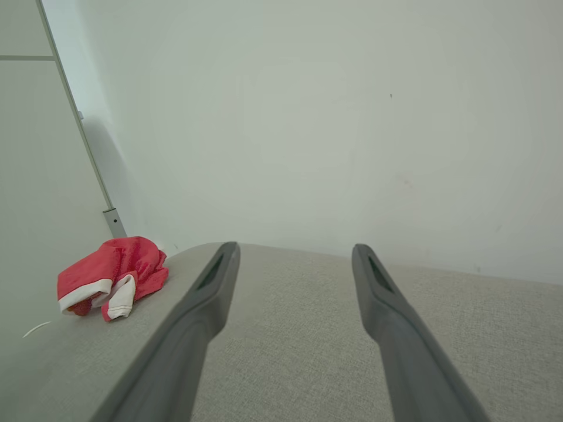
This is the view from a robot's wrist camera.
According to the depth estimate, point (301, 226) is 0.725 m from the camera.
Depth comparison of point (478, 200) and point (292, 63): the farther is point (292, 63).
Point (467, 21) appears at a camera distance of 0.401 m.
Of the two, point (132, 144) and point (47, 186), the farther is point (132, 144).
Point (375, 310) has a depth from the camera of 0.079 m.
